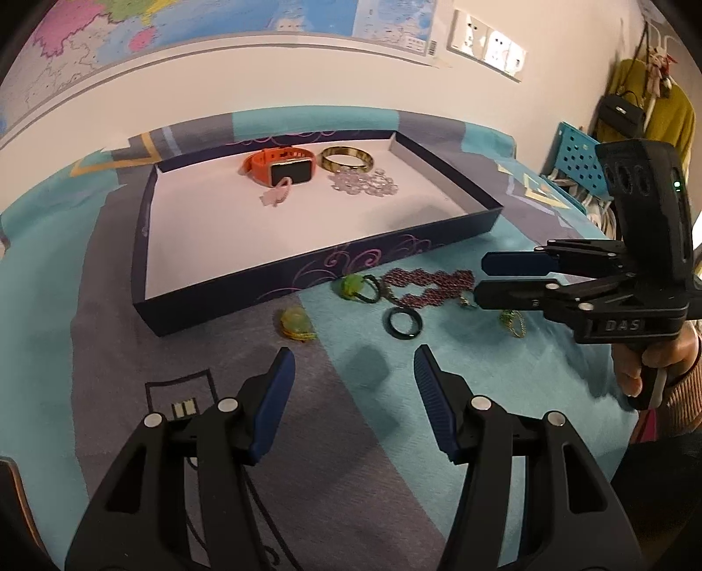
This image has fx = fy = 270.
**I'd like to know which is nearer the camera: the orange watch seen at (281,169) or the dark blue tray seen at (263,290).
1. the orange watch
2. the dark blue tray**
2. the dark blue tray

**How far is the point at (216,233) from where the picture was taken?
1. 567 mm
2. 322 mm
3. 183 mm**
3. 183 mm

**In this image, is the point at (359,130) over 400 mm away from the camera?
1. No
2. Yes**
1. No

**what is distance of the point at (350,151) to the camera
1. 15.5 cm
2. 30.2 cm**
2. 30.2 cm

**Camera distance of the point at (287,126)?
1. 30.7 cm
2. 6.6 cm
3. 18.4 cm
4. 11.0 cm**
1. 30.7 cm

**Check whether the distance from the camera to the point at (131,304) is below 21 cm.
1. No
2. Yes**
2. Yes

